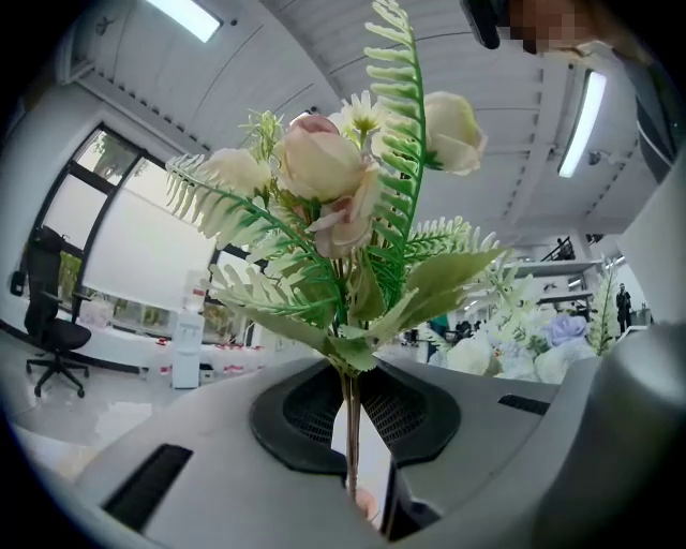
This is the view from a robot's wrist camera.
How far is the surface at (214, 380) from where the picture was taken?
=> 143 centimeters
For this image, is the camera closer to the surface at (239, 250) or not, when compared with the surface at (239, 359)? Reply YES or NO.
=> NO
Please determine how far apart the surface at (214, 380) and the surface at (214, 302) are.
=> 112 centimeters
